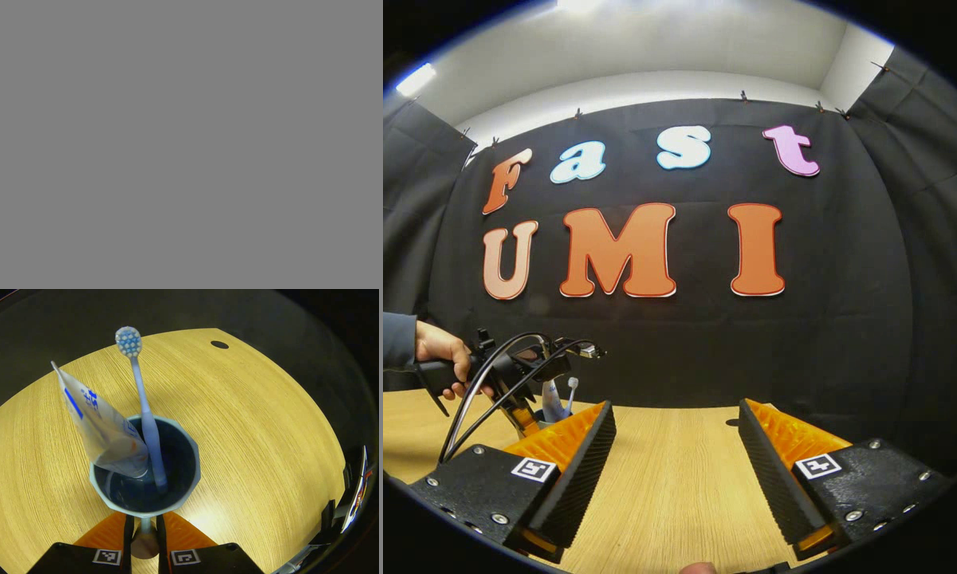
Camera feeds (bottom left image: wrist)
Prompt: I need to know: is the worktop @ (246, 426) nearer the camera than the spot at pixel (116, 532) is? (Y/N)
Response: N.

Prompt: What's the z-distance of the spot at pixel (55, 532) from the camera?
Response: Approximately 13.2 centimeters.

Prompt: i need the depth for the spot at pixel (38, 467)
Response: Its depth is about 17.7 centimeters.

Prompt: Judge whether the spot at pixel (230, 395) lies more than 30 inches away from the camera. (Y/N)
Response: N.

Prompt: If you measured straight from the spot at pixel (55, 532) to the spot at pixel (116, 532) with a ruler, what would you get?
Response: 21.9 centimeters

